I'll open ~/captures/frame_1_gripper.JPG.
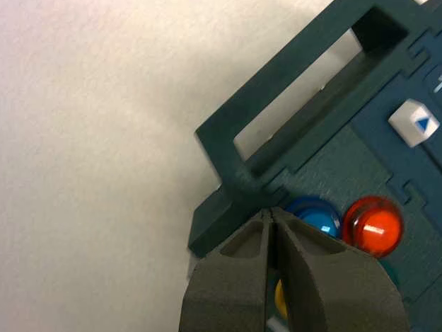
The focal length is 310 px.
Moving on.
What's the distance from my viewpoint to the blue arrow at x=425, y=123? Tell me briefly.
Maybe 4.9 in.
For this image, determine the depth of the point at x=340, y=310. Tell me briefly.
The point at x=340, y=310 sits about 2.6 in away.
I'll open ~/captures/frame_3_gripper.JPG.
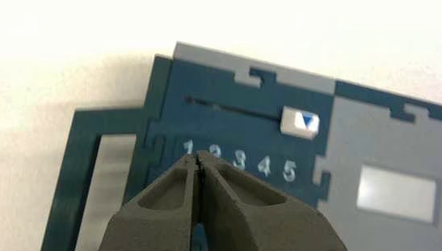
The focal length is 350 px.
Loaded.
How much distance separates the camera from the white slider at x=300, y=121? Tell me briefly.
The white slider at x=300, y=121 sits about 8.5 in away.
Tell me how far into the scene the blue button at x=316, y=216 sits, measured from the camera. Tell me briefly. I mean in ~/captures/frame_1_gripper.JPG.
That's 5.3 in.
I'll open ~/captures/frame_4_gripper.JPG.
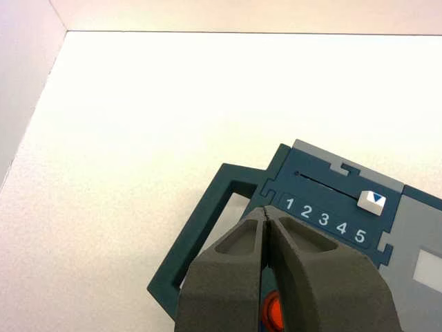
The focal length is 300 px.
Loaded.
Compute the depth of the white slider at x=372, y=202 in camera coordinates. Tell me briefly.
The white slider at x=372, y=202 sits about 8.7 in away.
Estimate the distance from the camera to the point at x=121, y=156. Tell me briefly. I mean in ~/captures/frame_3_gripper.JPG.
It's roughly 11.0 in from the lens.
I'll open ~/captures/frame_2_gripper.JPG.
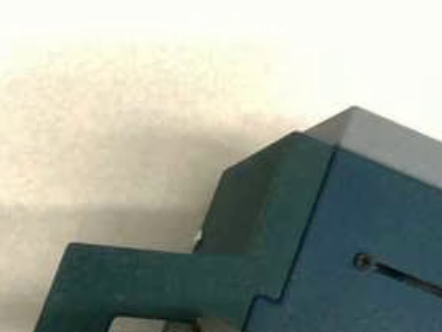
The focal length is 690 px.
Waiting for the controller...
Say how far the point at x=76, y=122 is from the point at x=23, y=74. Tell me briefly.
Somewhere around 1.0 in.
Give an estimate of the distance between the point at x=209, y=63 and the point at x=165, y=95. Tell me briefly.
About 0.8 in.
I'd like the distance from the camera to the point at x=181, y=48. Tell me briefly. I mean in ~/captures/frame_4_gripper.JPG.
Its depth is about 18.5 in.
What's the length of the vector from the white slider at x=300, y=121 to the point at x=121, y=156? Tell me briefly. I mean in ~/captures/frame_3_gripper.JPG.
5.7 in or so.
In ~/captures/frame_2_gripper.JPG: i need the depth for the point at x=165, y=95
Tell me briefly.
It's roughly 9.9 in from the lens.
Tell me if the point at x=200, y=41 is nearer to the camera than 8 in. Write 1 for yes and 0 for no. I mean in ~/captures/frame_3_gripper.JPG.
0
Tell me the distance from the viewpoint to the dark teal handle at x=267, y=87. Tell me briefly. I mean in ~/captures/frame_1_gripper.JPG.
Close to 5.2 in.
